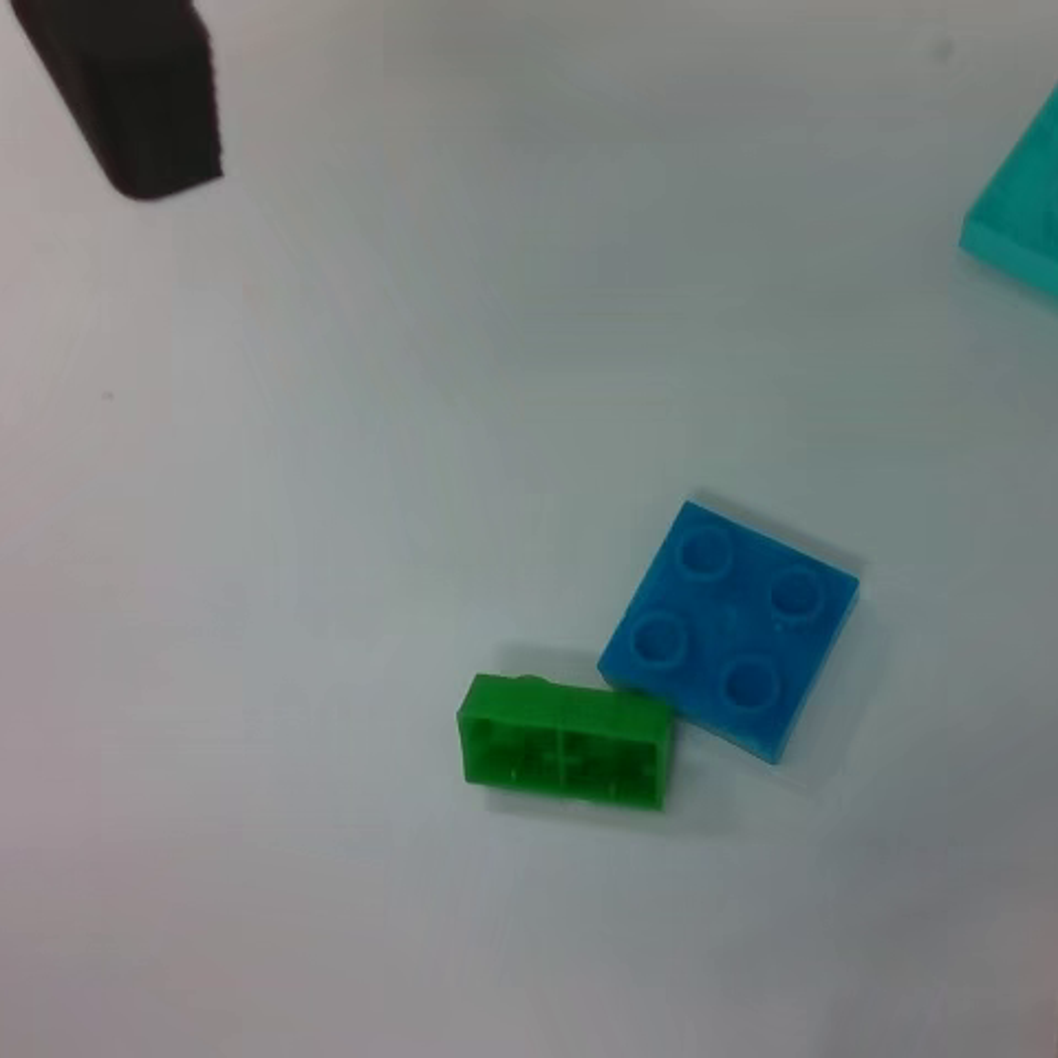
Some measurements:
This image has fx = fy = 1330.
**Question:** Width of the green block at (x=536, y=737) please. Give it in centimetres. Just the number.
**Answer:** 1.7

**Question:** Can you tell whether the blue block at (x=732, y=622) is broader than 5.2 cm? Yes or no?
**Answer:** no

**Question:** longest dimension the green block at (x=536, y=737)
Give it in centimetres. Just the number.
**Answer:** 3.2

**Question:** Estimate the distance that separates the blue block at (x=732, y=622) and the green block at (x=536, y=737). Give it in centimetres. Just the number.
**Answer:** 3.4

**Question:** what depth is the blue block at (x=732, y=622) at
Give it in centimetres. Just the number.
**Answer:** 20.4

